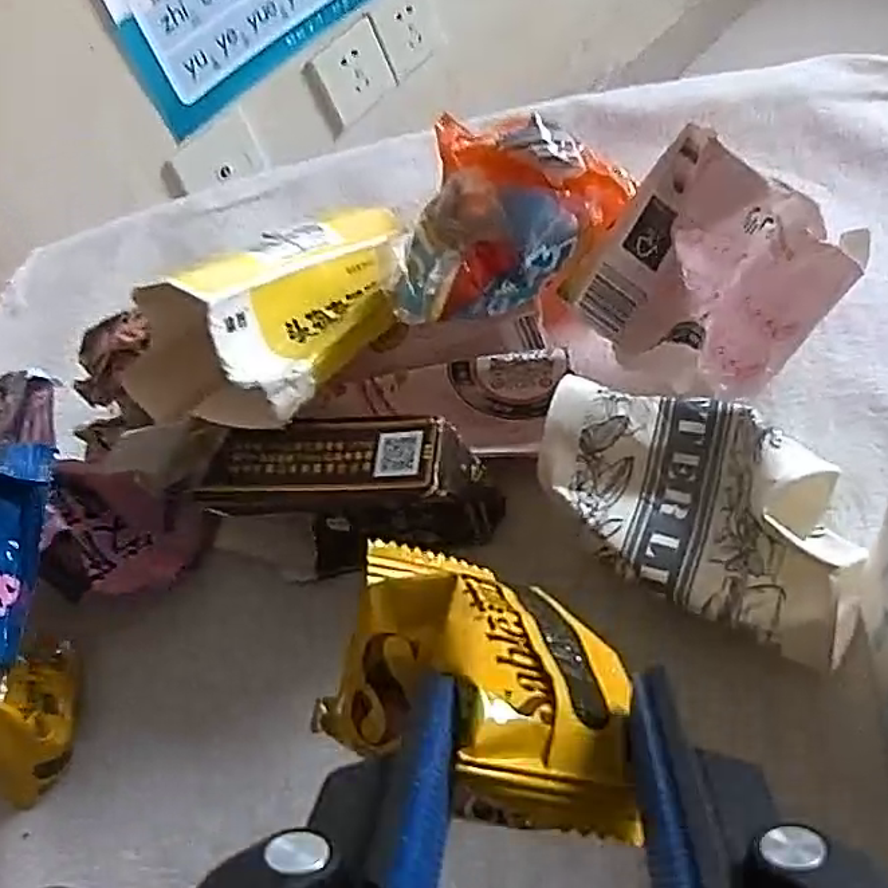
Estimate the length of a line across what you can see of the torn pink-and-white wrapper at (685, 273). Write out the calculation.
True size ≈ 6.7 cm
Edges: (619, 223), (792, 354)
Size in the image = sqrt((792 - 619)^2 + (354 - 223)^2) = 217 px
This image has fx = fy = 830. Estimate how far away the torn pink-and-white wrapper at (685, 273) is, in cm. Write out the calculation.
Distance from the camera = focal length * true size / size in the image = 830 * 6.7 / 217 = 25.6 cm
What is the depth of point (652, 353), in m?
0.238
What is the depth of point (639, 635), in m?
0.217
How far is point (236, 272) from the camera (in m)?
0.212
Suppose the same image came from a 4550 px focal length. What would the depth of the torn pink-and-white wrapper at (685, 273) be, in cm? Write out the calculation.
Distance from the camera = focal length * true size / size in the image = 4550 * 6.7 / 217 = 140.5 cm
